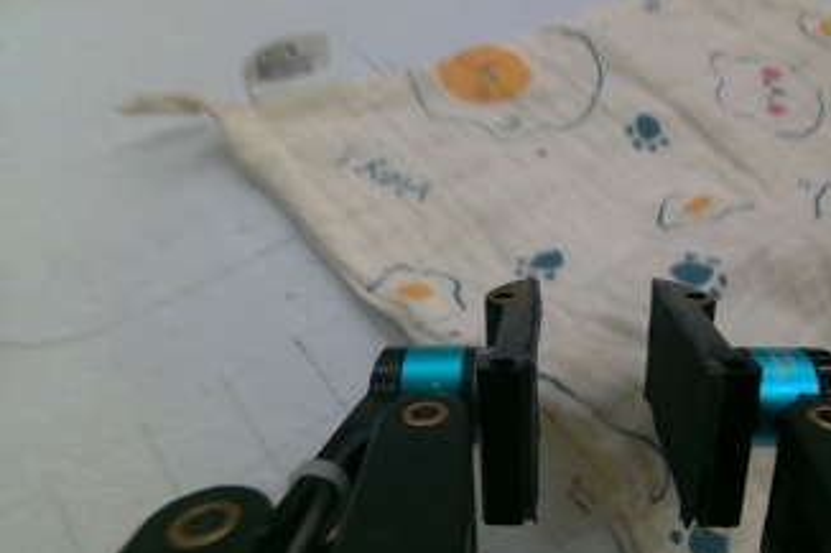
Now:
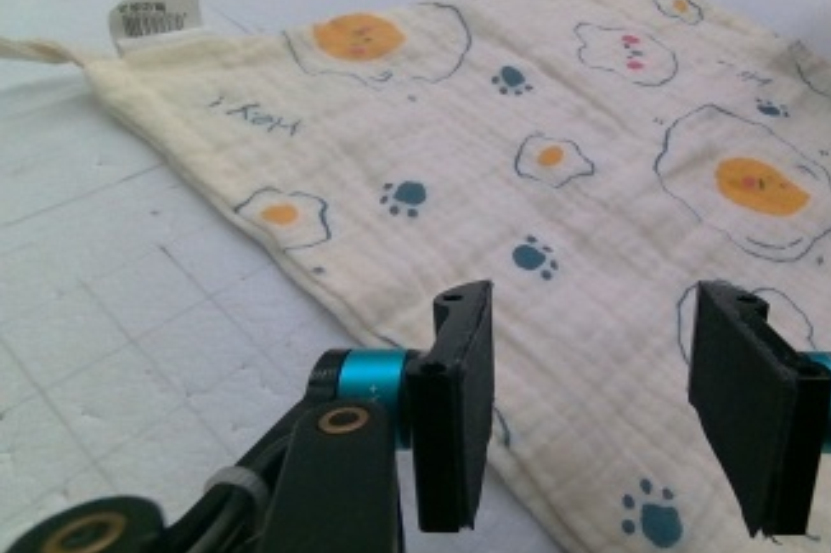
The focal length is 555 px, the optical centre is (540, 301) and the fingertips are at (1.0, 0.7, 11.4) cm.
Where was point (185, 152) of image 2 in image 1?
[318, 223]
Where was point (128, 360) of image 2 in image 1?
[267, 478]
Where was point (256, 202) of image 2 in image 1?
[389, 282]
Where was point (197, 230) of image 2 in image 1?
[331, 320]
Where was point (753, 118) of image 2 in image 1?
out of view
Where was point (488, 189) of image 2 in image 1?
[624, 267]
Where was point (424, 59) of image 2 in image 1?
[553, 102]
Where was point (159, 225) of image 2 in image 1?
[294, 312]
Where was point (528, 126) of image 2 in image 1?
[665, 190]
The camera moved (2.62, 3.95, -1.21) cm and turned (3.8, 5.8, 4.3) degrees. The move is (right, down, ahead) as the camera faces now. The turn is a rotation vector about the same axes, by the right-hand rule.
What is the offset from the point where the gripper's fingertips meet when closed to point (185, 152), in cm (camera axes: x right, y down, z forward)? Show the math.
In image 1: (318, 223)
Lens distortion: small
With the camera's turn undone = (318, 223) rotated by (-3.8, -5.8, -4.3) degrees = (247, 277)
Shift in y = 277 − 152 = 125 px
Pixels from centre = 277 − 301 = -24 px
Depth = (focal length × move down − pixels from centre × move ahead) / shift = (555 × 3.95 − (-24) × (-1.21)) / 125 = (2192.25 − 29.04) / 125 = 2163.21 / 125 = 17.3 cm
Right of the camera = (x − centre x) × depth / focal length = (185 − 540) × 17.3 / 555 = -11.1 cm
Down from the camera = (y − centre y) × depth / focal length = (152 − 301) × 17.3 / 555 = -4.6 cm
Offset = (right, down, depth) − fingertips = (-11.1, -4.6, 17.3) − (1.0, 0.7, 11.4) = (-12.1, -5.3, 5.9) cm
Between the fingers? no
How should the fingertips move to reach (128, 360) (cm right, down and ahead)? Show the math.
In image 1: (267, 478)
Lens distortion: small
With the camera's turn undone = (267, 478) rotated by (-3.8, -5.8, -4.3) degrees = (202, 555)
Shift in y = 555 − 360 = 195 px
Pixels from centre = 555 − 301 = 254 px
Depth = (focal length × move down − pixels from centre × move ahead) / shift = (555 × 3.95 − 254 × (-1.21)) / 195 = (2192.25 − (-307.34)) / 195 = 2499.59 / 195 = 12.8 cm
Right of the camera = (x − centre x) × depth / focal length = (128 − 540) × 12.8 / 555 = -9.5 cm
Down from the camera = (y − centre y) × depth / focal length = (360 − 301) × 12.8 / 555 = 1.4 cm
Offset = (right, down, depth) − fingertips = (-9.5, 1.4, 12.8) − (1.0, 0.7, 11.4) = (-10.5, 0.7, 1.4) cm
Between the fingers? no
